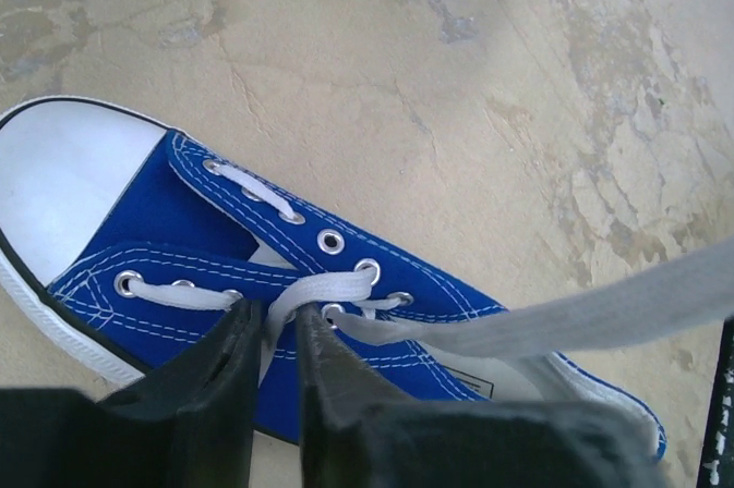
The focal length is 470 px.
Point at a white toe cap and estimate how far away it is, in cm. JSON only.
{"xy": [68, 149], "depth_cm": 15.5}
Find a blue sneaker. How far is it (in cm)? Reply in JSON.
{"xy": [132, 232], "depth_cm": 15.4}
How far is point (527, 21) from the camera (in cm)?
32.4
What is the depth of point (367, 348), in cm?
15.9
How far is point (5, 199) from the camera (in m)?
0.148
